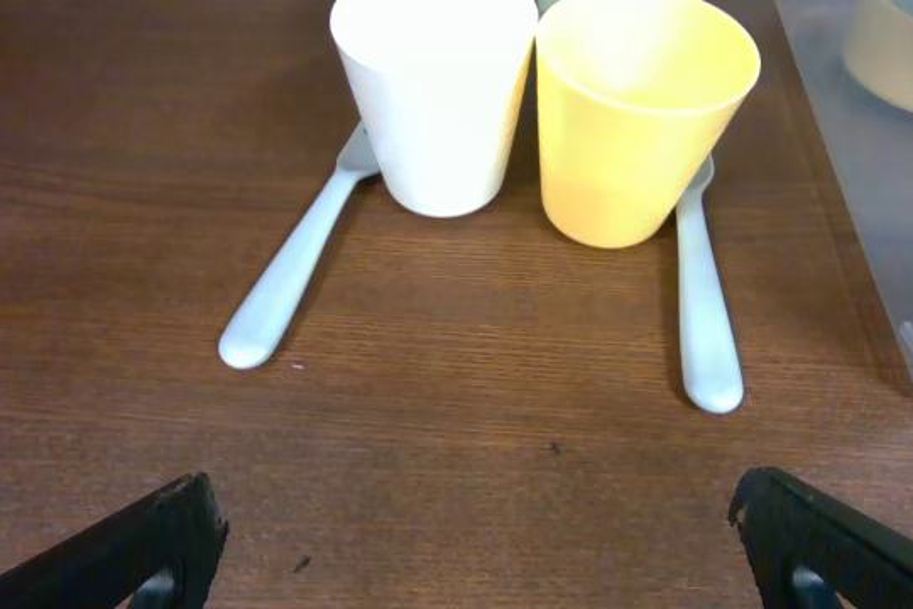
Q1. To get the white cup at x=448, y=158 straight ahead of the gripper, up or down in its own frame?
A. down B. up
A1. B

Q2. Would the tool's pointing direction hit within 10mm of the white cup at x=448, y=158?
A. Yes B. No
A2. B

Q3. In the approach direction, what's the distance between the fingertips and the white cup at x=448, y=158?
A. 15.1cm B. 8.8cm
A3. A

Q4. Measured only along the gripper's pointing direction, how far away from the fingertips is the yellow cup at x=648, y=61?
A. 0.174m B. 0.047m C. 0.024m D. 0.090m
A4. A

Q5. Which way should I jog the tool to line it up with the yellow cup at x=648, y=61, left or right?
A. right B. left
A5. A

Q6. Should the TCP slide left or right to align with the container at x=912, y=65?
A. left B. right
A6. B

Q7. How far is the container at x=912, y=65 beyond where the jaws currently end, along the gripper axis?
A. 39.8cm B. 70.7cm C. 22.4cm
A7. C

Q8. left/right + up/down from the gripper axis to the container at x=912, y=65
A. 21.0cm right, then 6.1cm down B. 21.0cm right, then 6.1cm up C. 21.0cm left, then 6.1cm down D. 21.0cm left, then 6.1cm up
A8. B

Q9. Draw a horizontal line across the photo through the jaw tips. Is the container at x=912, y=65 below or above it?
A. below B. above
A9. B

